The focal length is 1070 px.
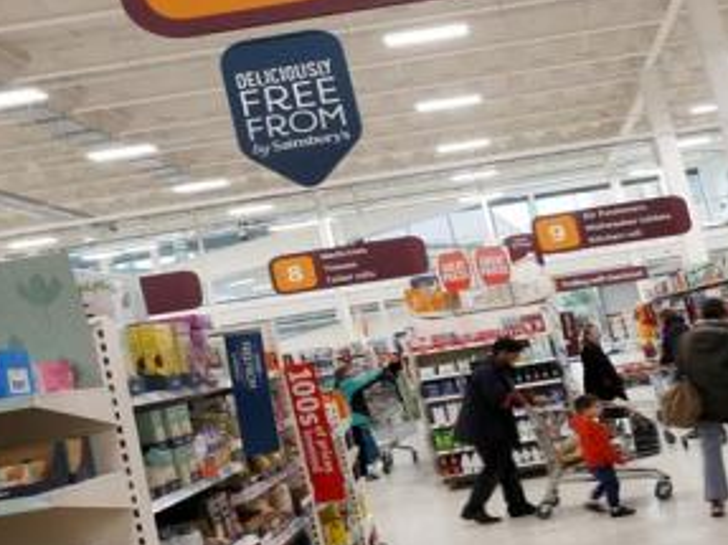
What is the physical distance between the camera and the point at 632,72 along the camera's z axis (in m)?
19.4

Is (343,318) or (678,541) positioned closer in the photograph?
(678,541)

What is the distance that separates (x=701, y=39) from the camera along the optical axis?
504 inches

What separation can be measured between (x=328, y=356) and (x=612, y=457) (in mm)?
12294

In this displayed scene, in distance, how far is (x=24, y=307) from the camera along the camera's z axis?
362 cm

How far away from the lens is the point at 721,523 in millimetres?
7501

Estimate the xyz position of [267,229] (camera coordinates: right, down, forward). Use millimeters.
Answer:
(-2454, -1148, 28600)

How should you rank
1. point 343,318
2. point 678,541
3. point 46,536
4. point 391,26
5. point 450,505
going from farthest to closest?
point 343,318 → point 391,26 → point 450,505 → point 678,541 → point 46,536

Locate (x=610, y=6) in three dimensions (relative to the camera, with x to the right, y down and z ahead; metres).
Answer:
(3.60, -3.91, 15.22)

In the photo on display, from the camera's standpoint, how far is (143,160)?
20512 mm

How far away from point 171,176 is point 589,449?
15.1 meters

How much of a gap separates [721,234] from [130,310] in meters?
23.4

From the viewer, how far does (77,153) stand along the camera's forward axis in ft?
62.7

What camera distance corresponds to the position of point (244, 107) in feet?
19.8

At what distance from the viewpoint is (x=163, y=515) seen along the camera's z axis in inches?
186

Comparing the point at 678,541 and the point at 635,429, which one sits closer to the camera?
the point at 678,541

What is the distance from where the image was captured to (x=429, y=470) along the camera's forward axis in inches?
572

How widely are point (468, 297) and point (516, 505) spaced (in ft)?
14.7

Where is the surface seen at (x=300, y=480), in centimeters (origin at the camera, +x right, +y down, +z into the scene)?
(-37, 129, 686)

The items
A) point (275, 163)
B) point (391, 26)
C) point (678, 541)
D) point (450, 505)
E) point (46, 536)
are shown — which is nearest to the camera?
point (46, 536)

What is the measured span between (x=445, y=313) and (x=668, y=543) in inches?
259

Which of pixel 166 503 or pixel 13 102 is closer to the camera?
pixel 166 503

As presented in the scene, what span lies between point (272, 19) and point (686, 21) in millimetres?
14421
